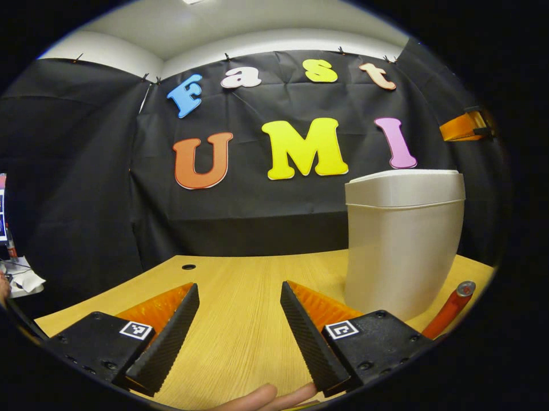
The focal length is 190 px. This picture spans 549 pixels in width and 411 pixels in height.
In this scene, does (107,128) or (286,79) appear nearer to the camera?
(107,128)

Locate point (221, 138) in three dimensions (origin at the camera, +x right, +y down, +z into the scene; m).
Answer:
(-0.234, -0.350, 0.762)

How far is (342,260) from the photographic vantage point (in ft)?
2.036

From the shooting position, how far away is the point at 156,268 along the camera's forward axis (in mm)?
535

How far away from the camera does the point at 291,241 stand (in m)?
0.744

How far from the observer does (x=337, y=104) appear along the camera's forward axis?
2.461 ft

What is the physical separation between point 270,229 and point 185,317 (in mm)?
651

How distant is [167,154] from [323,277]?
88.0cm

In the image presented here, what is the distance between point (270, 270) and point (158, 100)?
1.169 meters

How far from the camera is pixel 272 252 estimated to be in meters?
0.747

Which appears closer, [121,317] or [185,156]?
[121,317]

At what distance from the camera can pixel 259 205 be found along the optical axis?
2.438 ft

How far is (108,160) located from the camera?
0.575 meters

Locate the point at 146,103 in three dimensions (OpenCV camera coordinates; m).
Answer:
(-0.722, -0.717, 0.731)

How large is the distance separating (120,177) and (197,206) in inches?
17.66

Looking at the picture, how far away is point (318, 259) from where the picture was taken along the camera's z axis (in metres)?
0.654

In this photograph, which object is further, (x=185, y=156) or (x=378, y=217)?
(x=185, y=156)

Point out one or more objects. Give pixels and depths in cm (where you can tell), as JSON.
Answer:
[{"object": "white bin", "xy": [403, 240]}, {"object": "wooden table", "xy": [234, 319], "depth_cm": 28.7}, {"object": "red pop can", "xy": [449, 311]}]
